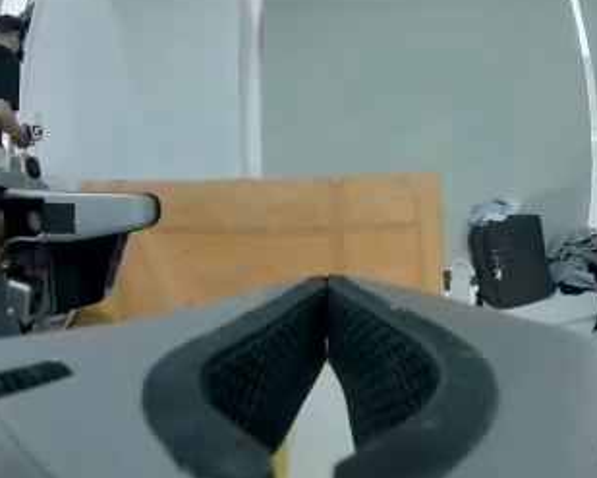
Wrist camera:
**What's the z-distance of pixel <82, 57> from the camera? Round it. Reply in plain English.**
151 cm, roughly.

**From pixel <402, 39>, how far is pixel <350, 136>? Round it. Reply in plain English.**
Straight line: 54 cm.

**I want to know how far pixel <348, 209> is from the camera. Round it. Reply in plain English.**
Approximately 115 cm.

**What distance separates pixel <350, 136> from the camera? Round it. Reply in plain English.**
Around 129 cm.

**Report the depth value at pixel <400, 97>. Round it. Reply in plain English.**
Roughly 117 cm.

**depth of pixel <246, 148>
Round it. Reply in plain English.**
Maybe 133 cm.

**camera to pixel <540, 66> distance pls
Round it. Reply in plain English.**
93 cm or so.

